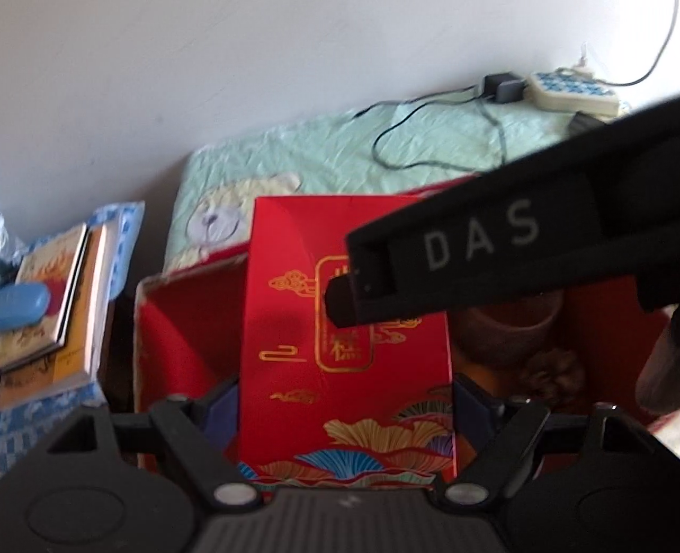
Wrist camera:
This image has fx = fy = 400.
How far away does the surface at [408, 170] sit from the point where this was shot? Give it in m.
About 0.466 m
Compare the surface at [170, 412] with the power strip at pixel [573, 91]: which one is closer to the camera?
The surface at [170, 412]
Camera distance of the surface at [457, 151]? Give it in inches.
About 18.8 in
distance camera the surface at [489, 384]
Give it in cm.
About 27.4 cm
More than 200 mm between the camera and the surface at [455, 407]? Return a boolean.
False
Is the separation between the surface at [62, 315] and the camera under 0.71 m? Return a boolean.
True
